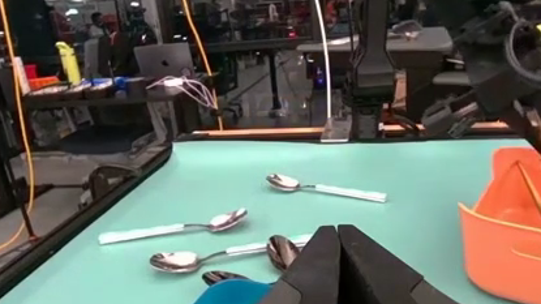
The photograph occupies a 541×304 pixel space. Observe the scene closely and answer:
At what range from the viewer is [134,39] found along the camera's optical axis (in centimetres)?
314.3

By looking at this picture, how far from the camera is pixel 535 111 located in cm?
39.4

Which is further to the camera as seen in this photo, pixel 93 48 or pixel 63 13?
pixel 63 13

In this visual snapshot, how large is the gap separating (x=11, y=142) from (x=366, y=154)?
3115 mm

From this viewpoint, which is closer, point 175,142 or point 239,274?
point 239,274

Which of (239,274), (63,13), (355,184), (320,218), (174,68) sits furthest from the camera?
(63,13)

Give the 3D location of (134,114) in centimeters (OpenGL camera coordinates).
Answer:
(-96.9, 26.8, -310.0)

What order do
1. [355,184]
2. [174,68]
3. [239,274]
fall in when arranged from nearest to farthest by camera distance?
1. [239,274]
2. [355,184]
3. [174,68]

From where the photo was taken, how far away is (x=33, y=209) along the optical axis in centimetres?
304.1

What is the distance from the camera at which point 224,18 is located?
12.820 ft

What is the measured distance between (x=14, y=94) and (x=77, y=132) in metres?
0.86

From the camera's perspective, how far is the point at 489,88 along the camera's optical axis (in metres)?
0.36

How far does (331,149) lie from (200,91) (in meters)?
1.79

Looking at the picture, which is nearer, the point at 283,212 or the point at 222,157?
the point at 283,212

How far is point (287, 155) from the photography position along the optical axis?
0.75 m

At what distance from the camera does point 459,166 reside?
0.63 metres

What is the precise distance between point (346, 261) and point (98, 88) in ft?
8.04

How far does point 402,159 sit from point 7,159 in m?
3.10

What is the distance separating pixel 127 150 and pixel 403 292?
9.701ft

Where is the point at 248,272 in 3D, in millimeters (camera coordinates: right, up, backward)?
(-22, -123, -428)

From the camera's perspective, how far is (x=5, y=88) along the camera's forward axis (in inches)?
91.91

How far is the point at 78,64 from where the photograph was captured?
289.4cm

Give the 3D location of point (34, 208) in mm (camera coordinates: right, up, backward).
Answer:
(-1672, -402, -3064)
